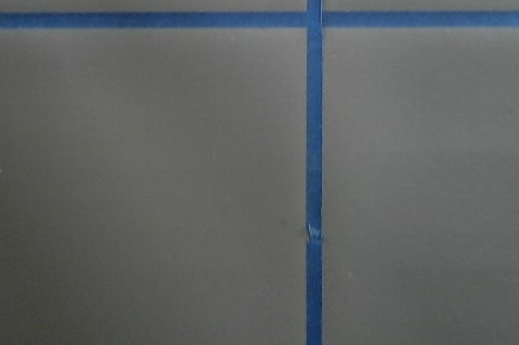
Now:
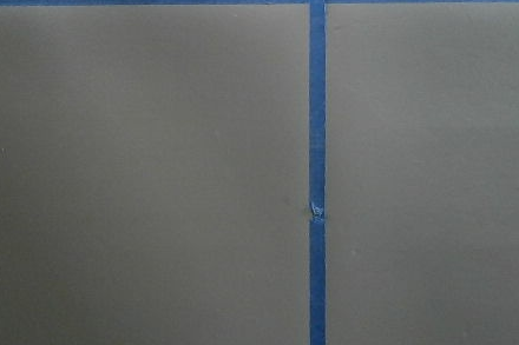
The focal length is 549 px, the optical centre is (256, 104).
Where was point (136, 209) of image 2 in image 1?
[134, 231]
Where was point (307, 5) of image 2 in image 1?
[304, 29]
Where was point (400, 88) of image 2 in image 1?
[397, 113]
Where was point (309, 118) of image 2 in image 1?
[306, 141]
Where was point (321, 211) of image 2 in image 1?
[318, 233]
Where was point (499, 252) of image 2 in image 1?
[494, 275]
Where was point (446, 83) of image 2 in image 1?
[442, 107]
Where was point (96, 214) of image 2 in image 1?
[94, 237]
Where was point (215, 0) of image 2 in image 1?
[213, 24]
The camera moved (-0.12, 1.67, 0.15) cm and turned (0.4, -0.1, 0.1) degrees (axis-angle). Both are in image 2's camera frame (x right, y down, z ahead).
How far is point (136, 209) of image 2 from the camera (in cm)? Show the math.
In image 1: (134, 231)
Lens distortion: small
Without the rotation = (134, 231) rotated by (-0.4, 0.1, -0.1) degrees = (135, 235)
Disparity in y = 235 − 209 = 26 px
Pixels from centre = 235 − 104 = 131 px
Depth = (focal length × move down − pixels from centre × move ahead) ÷ disparity = (549 × 1.67 − 131 × 0.15) ÷ 26 = (916.83 − 19.65) ÷ 26 = 897.18 ÷ 26 = 34.5 cm
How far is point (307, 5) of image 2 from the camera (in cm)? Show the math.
In image 1: (304, 29)
Lens distortion: small
Without the rotation = (304, 29) rotated by (-0.4, 0.1, -0.1) degrees = (305, 33)
Disparity in y = 33 − 5 = 28 px
Pixels from centre = 33 − 104 = -71 px
Depth = (focal length × move down − pixels from centre × move ahead) ÷ disparity = (549 × 1.67 − (-71) × 0.15) ÷ 28 = (916.83 − (-10.65)) ÷ 28 = 927.48 ÷ 28 = 33.1 cm
